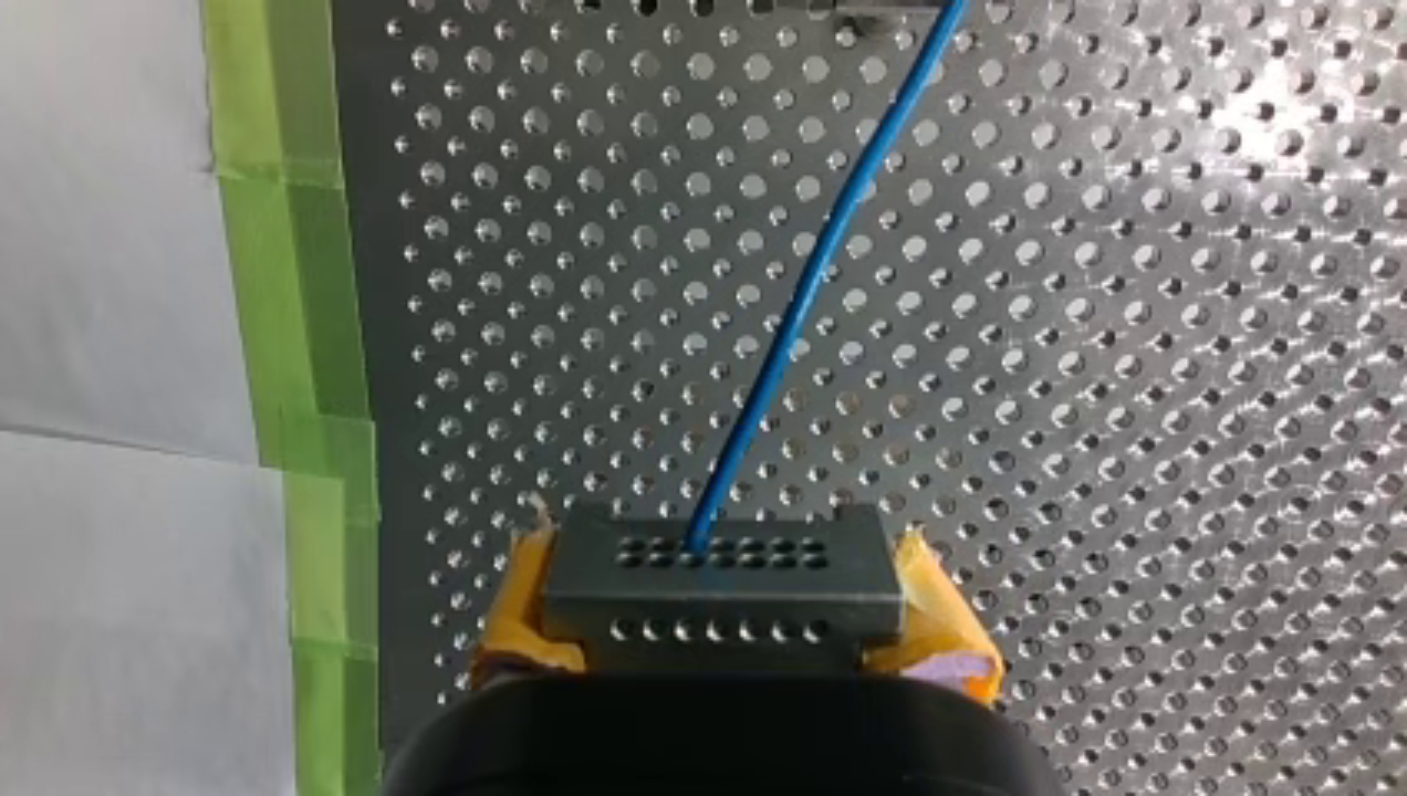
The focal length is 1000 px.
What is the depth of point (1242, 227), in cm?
34.9
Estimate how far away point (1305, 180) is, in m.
0.342
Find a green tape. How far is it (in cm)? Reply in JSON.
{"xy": [267, 34], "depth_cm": 36.4}
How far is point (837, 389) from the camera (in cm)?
38.4
